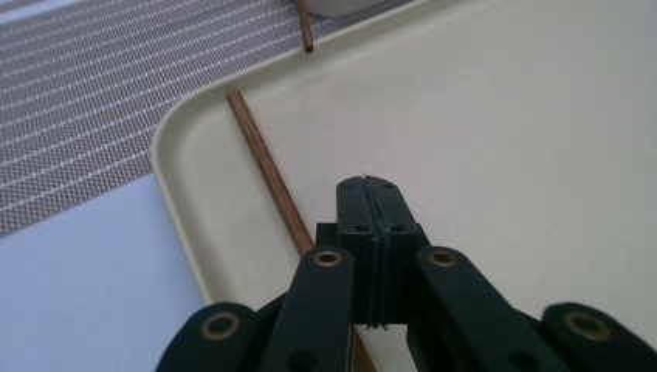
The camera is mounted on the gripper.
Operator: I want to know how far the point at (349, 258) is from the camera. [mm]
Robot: Somewhere near 71 millimeters.
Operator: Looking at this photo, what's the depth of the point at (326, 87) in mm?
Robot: 170 millimeters or so.
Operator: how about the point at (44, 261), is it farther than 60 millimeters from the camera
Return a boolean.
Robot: true
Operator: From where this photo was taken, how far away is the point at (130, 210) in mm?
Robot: 142 millimeters from the camera.
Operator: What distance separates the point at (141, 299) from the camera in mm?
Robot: Close to 123 millimeters.
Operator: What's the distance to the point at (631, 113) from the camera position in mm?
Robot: 162 millimeters or so.
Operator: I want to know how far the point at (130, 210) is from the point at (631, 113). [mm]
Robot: I'd say 235 millimeters.
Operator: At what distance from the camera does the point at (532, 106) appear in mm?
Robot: Somewhere near 164 millimeters.
